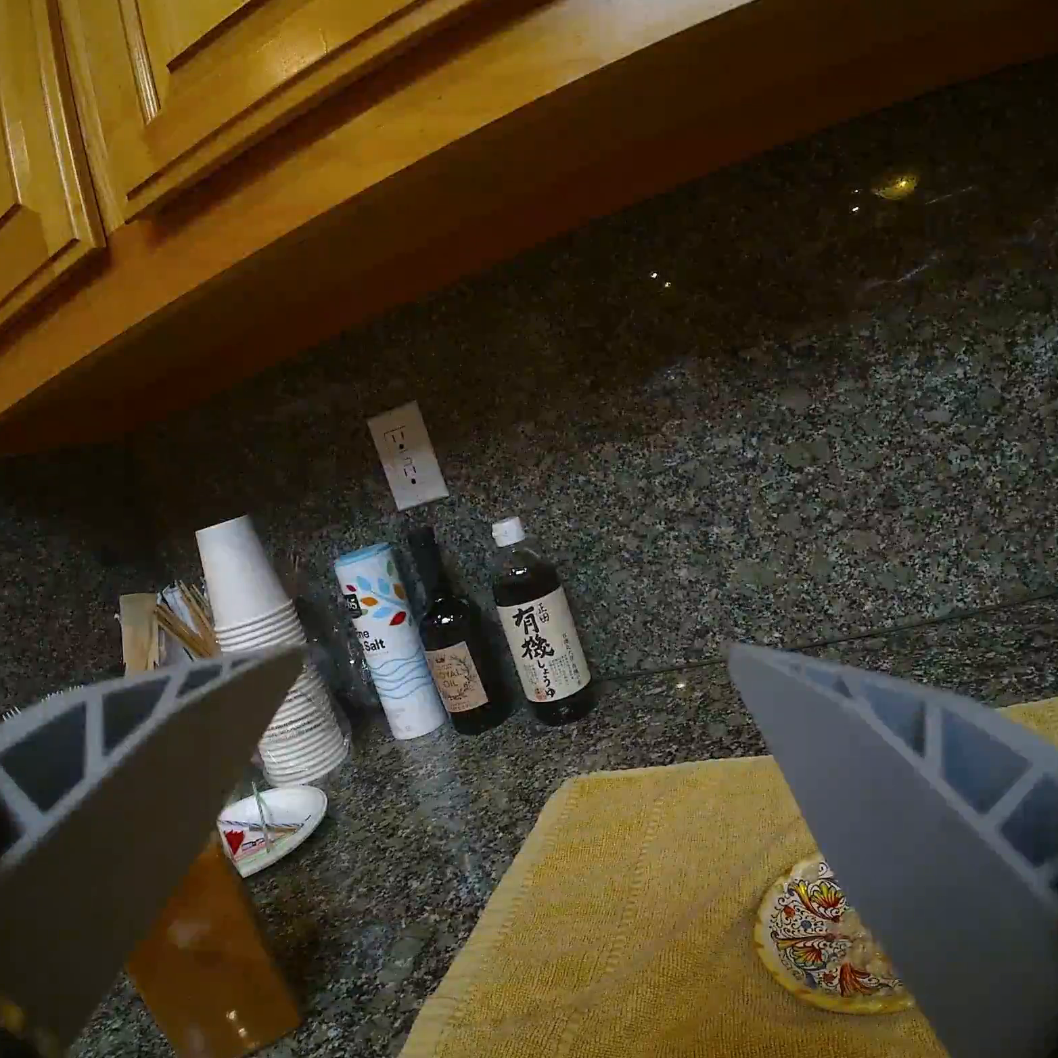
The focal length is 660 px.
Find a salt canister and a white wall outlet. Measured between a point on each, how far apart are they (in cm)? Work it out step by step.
Salt canister: pixel (378, 603), depth: about 70.1 cm
White wall outlet: pixel (402, 440), depth: about 73.5 cm
Offset in the image plane: about 17.9 cm
Depth offset = 73.5 - 70.1 = 3.4 cm
Total distance = sqrt(offset in the image plane^2 + depth offset^2) = sqrt(17.9^2 + 3.4^2) = 18.2 cm
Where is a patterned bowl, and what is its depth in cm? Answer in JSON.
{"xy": [816, 948], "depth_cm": 27.5}
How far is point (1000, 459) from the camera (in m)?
0.533
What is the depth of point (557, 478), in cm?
68.0
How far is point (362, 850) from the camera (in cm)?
51.3
